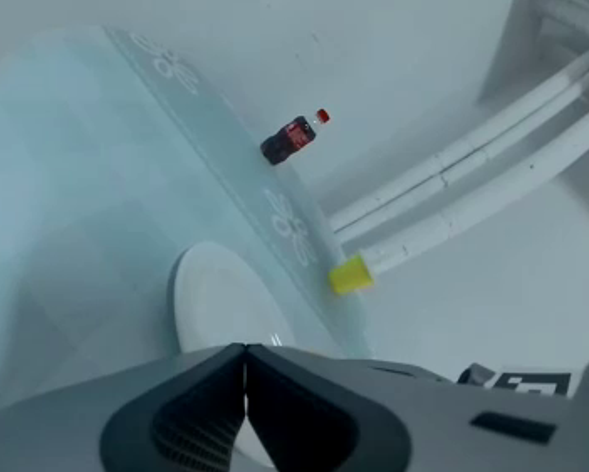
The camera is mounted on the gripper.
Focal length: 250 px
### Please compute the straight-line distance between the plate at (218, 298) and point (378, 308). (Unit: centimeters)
Roughly 79.7 centimeters

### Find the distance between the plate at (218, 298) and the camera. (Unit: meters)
Roughly 0.182 meters

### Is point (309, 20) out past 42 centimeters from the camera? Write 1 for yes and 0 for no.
1

